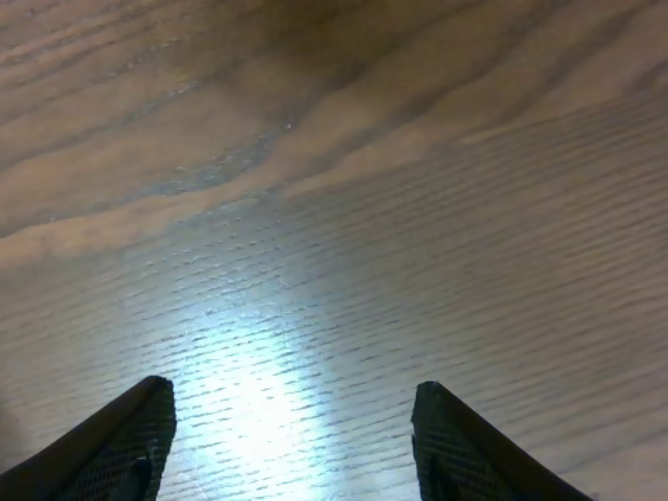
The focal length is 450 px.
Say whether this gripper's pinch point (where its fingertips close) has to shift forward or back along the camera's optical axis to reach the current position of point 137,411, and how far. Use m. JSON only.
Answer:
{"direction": "back", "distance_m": 0.017}

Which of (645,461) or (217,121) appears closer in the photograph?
(217,121)

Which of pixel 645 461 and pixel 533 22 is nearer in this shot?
pixel 533 22

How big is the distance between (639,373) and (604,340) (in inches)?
0.95

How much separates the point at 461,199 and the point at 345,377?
9.3cm

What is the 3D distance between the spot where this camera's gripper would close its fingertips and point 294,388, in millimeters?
117

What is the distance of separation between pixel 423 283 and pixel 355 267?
0.030 metres

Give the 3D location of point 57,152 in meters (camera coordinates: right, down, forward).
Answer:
(-0.114, -0.040, 0.175)

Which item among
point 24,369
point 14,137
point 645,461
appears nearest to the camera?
point 14,137

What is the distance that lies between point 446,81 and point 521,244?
0.243ft

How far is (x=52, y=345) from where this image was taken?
19.5 cm

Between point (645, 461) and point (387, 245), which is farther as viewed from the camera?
point (645, 461)

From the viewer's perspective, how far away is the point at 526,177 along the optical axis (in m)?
0.190

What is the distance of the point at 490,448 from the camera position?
2.65 inches

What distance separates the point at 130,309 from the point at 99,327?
0.017 metres

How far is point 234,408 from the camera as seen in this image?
208 millimetres

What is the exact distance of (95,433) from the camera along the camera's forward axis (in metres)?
0.067

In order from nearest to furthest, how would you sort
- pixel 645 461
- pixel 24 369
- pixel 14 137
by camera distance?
pixel 14 137, pixel 24 369, pixel 645 461

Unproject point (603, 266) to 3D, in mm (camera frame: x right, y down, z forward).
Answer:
(113, 7, 201)

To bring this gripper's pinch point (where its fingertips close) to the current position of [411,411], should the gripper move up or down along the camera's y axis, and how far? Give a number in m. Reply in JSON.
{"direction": "down", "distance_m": 0.040}

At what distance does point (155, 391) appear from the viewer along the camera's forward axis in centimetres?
8.6

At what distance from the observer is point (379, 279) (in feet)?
0.645

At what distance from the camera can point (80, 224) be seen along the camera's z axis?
0.600ft

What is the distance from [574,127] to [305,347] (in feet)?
0.466

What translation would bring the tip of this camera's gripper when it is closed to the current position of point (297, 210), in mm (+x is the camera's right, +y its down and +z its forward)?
(-6, -51, 93)

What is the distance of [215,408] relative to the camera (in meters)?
0.207

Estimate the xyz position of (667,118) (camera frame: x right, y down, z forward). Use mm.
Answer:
(129, -51, 187)
